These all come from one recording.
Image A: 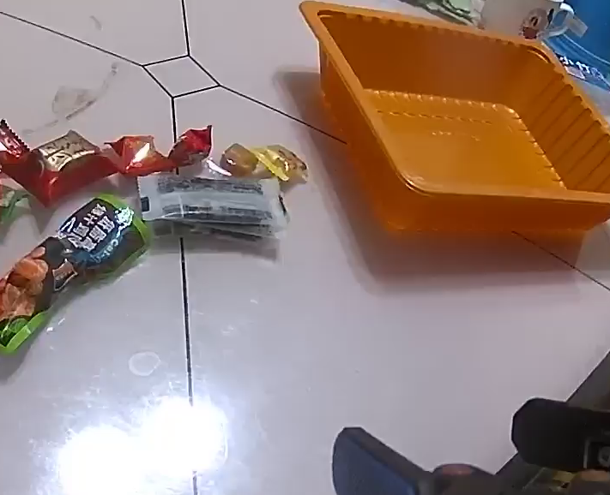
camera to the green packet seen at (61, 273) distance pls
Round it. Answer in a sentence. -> Relative to the camera, the green packet seen at (61, 273) sits at a depth of 12 inches.
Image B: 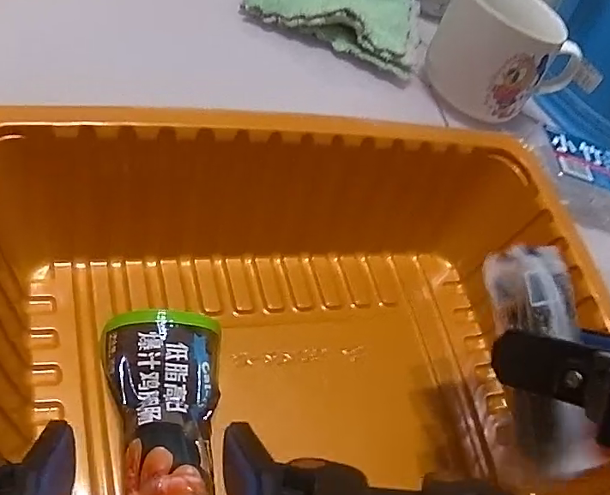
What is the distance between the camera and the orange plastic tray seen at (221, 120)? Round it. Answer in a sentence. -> Looking through the camera, the orange plastic tray seen at (221, 120) is about 10 inches away.
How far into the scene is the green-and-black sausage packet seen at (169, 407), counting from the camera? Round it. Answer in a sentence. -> The z-distance from the camera to the green-and-black sausage packet seen at (169, 407) is 8 inches.
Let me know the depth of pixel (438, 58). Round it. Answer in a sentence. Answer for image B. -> The distance from the camera to pixel (438, 58) is 17 inches.
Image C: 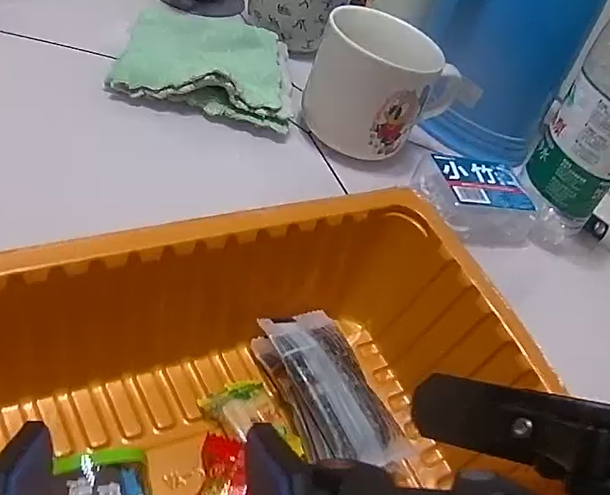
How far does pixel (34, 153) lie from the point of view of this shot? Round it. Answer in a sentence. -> The z-distance from the camera to pixel (34, 153) is 14 inches.
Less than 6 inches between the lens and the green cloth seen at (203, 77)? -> No.
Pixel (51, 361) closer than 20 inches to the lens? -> Yes.
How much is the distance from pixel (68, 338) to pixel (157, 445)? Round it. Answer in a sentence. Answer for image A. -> As the crow flies, pixel (68, 338) to pixel (157, 445) is 3 inches.
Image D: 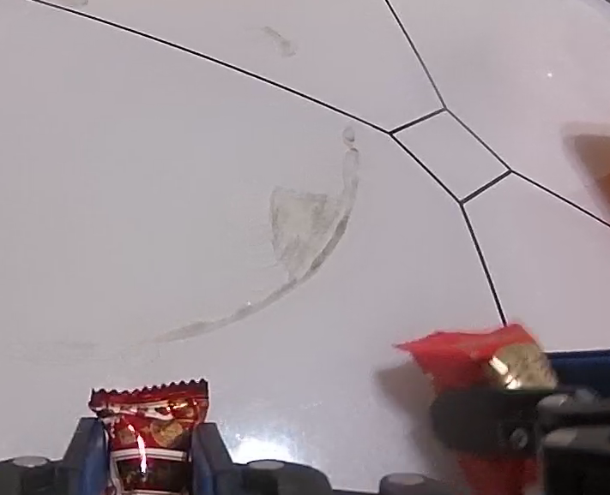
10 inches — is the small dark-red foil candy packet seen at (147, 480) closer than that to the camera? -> Yes.
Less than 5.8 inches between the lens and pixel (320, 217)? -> No.
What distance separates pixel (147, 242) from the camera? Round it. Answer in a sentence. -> Pixel (147, 242) has a depth from the camera of 8 inches.
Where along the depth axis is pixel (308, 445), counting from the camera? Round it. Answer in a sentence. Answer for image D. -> Seen from the camera, pixel (308, 445) lies at a depth of 7 inches.
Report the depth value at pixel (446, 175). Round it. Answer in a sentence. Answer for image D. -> In camera coordinates, pixel (446, 175) has a depth of 11 inches.
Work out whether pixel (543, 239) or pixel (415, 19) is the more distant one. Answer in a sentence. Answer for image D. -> Out of pixel (543, 239) and pixel (415, 19), the one further from the camera is pixel (415, 19).
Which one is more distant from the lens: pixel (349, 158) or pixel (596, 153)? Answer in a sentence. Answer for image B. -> Between pixel (349, 158) and pixel (596, 153), the object deeper in the scene is pixel (596, 153).
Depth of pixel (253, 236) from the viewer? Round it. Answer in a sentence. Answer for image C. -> Pixel (253, 236) has a depth from the camera of 11 inches.
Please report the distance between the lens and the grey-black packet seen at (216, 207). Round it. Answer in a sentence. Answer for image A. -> The grey-black packet seen at (216, 207) is at a depth of 15 inches.
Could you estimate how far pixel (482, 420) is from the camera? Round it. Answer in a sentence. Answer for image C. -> By my estimate, pixel (482, 420) is 7 inches from the camera.
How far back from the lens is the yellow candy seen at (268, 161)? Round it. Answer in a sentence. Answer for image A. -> Relative to the camera, the yellow candy seen at (268, 161) sits at a depth of 16 inches.
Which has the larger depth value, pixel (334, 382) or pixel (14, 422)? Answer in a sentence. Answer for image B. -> From the camera's viewpoint, the farther of pixel (334, 382) and pixel (14, 422) is pixel (334, 382).
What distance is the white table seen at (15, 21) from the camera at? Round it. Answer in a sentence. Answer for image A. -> Looking through the camera, the white table seen at (15, 21) is about 19 inches away.
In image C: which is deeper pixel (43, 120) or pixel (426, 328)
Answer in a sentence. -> Measured from the camera, the farther of pixel (43, 120) and pixel (426, 328) is pixel (43, 120).
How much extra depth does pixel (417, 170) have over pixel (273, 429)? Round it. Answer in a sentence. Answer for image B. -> From the camera, pixel (417, 170) is more distant than pixel (273, 429) by 2 inches.
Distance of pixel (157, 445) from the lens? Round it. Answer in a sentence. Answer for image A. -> Seen from the camera, pixel (157, 445) lies at a depth of 12 inches.
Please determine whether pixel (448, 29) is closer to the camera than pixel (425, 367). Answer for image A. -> No.
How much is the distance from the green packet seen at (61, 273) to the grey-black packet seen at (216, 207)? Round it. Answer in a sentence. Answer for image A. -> The estimated distance from the grey-black packet seen at (216, 207) to the green packet seen at (61, 273) is 4 inches.
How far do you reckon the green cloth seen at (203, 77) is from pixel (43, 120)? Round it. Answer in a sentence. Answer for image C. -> The Euclidean distance from the green cloth seen at (203, 77) to pixel (43, 120) measures 4 inches.
